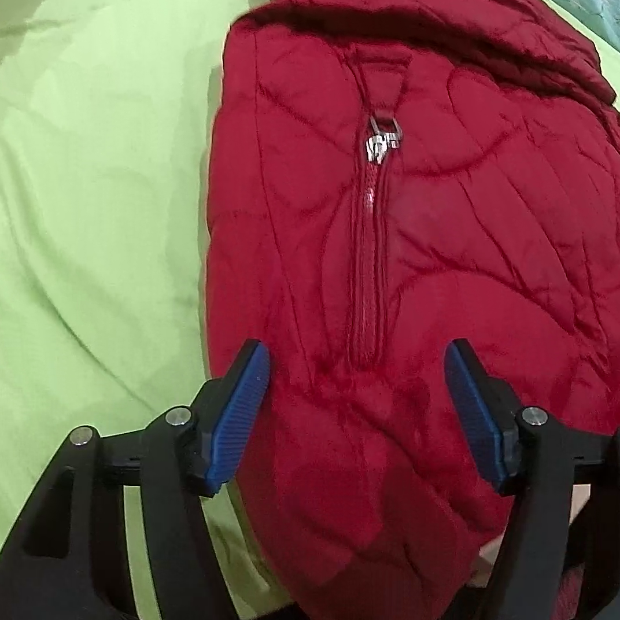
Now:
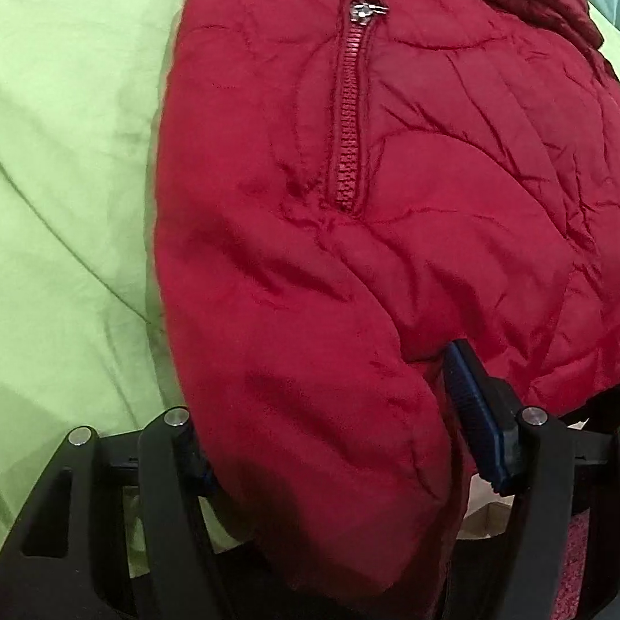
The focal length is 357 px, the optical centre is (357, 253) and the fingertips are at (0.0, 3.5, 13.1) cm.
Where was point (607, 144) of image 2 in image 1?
[619, 223]
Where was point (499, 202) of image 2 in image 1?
[506, 327]
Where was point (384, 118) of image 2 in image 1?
[400, 270]
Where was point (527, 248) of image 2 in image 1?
[529, 368]
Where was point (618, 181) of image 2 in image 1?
out of view
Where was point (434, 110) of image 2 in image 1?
[446, 248]
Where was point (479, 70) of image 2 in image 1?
[490, 185]
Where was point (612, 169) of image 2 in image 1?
out of view
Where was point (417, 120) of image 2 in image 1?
[431, 262]
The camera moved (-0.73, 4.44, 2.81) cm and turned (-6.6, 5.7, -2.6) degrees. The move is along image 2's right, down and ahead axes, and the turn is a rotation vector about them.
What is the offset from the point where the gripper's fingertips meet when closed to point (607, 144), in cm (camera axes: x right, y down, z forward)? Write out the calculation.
Same point in image 1: (619, 223)
Lens distortion: too large to triangulate
Estimated depth ≈ 23.1 cm
Right of the camera ≈ 20.6 cm
Down from the camera ≈ -9.0 cm
From the fingertips = (right, down, depth) - fingertips = (20.6, -9.0, 23.1) - (0.0, 3.5, 13.1) = (20.6, -12.5, 10.0) cm
Between the fingers? no
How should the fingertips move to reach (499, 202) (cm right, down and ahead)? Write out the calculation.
Same point in image 1: (506, 327)
Lens distortion: too large to triangulate
Estimated depth ≈ 15.2 cm
Right of the camera ≈ 6.5 cm
Down from the camera ≈ -2.3 cm
From the fingertips = (right, down, depth) - fingertips = (6.5, -2.3, 15.2) - (0.0, 3.5, 13.1) = (6.5, -5.8, 2.1) cm
Between the fingers? no
